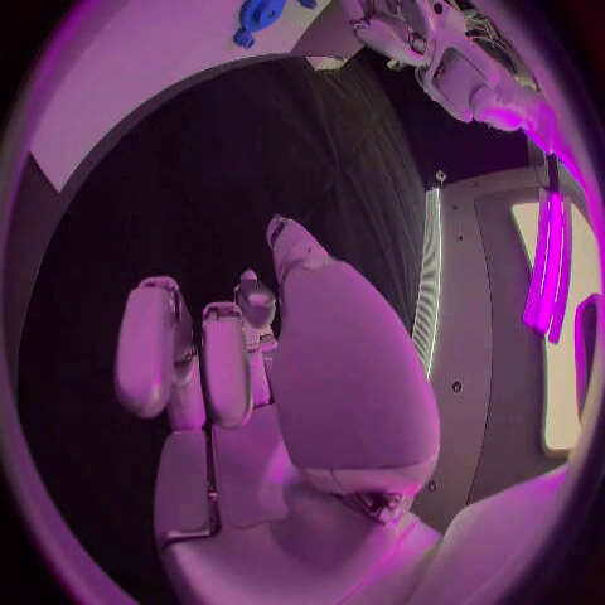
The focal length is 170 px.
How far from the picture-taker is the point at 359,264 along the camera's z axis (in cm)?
96.4
